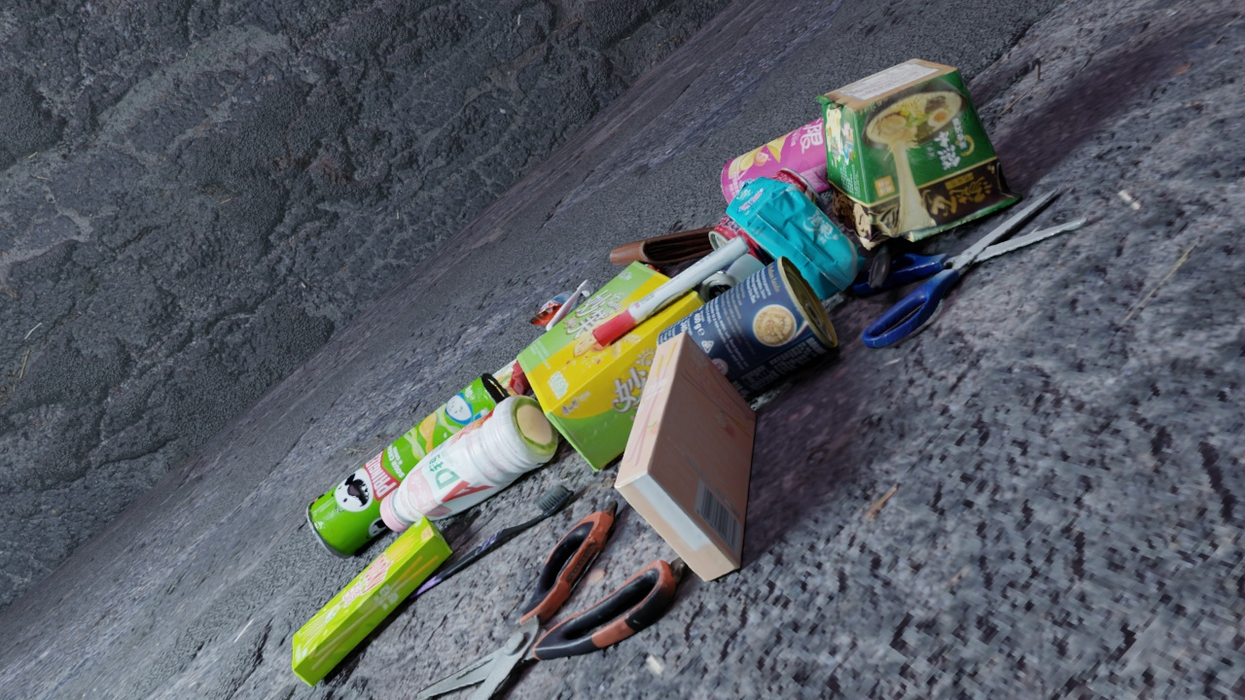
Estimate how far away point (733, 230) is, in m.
0.80
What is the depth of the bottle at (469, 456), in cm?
83.5
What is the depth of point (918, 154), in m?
0.61
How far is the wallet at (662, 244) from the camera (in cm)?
93.2
